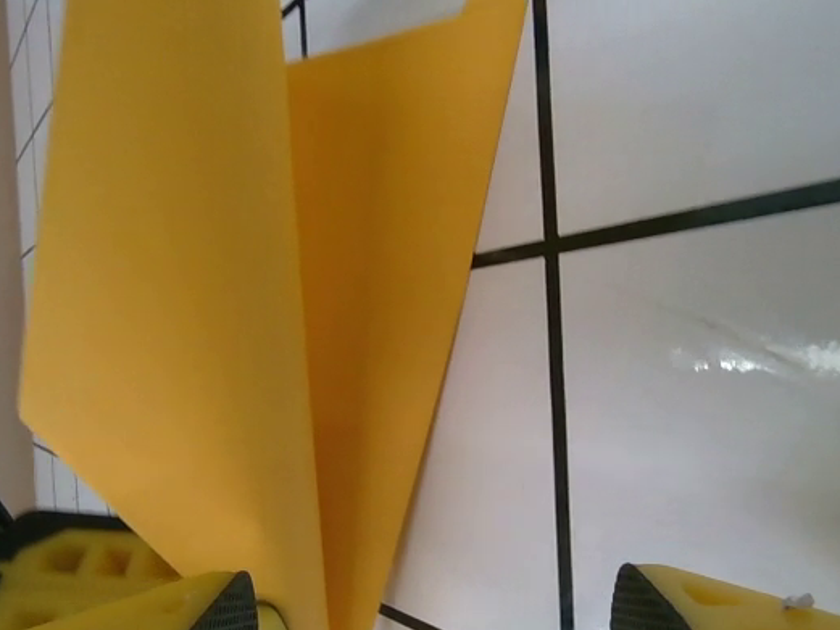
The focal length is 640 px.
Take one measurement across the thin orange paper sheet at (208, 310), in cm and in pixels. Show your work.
True size ≈ 9.4 cm
Endpoints: (37, 274), (447, 362)
Size in the image = √((447 − 37)² + (362 − 274)²) = 419 px
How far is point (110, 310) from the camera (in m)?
0.12
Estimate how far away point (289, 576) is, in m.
0.15
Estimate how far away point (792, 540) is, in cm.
10.4
